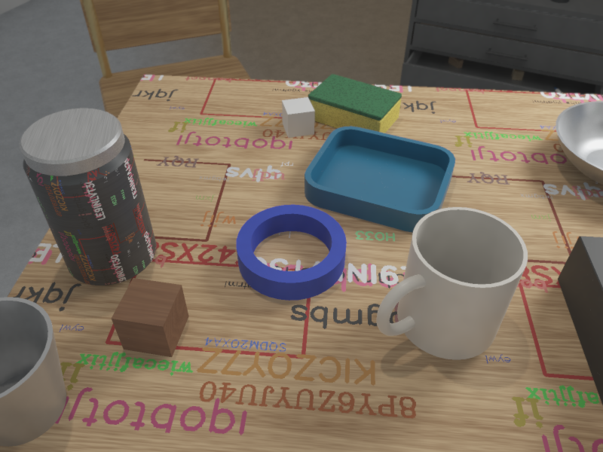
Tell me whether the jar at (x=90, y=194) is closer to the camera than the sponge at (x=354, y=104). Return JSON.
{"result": true}
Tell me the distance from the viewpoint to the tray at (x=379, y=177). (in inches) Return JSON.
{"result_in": 23.9}
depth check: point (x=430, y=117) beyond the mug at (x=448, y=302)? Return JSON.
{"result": true}
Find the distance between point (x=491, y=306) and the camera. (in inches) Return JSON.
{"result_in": 15.5}
